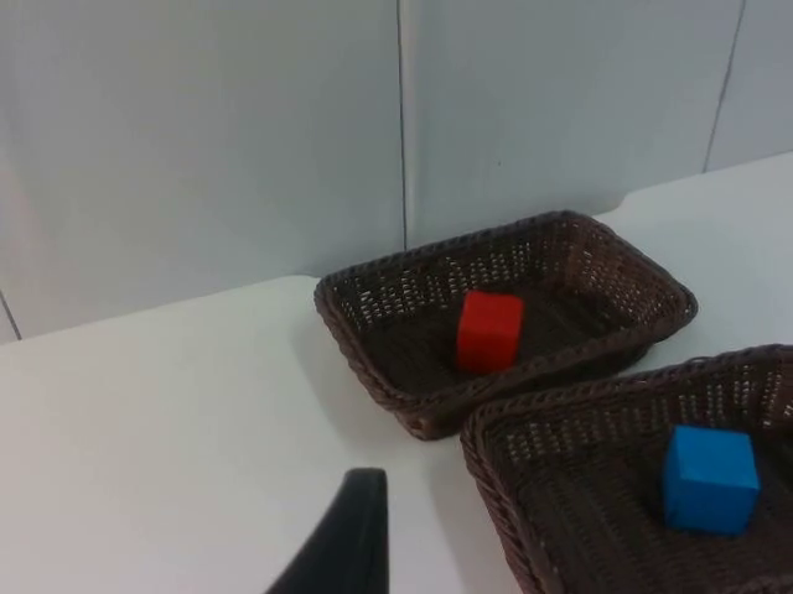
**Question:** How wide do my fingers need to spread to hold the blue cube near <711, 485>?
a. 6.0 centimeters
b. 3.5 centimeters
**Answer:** a

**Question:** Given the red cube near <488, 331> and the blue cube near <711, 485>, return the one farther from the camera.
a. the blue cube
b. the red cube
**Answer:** b

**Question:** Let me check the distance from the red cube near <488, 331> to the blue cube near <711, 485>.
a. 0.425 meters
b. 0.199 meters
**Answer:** b

